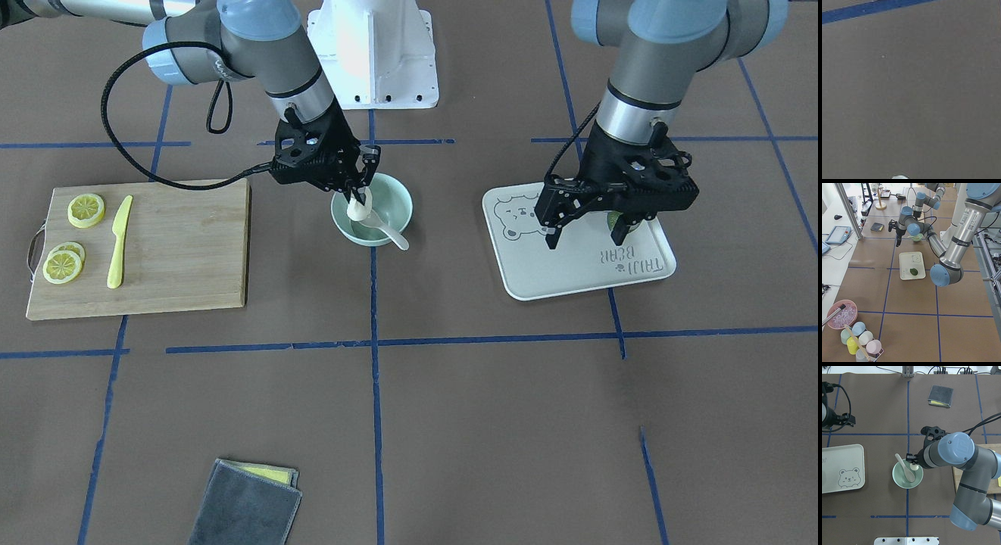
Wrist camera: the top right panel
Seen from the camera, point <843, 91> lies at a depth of 0.340 meters.
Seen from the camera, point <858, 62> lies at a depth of 0.338 meters.
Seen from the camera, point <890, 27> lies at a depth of 0.330 meters.
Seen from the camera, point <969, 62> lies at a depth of 0.295 meters.
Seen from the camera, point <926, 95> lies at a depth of 0.306 meters.
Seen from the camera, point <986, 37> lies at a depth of 0.293 meters.
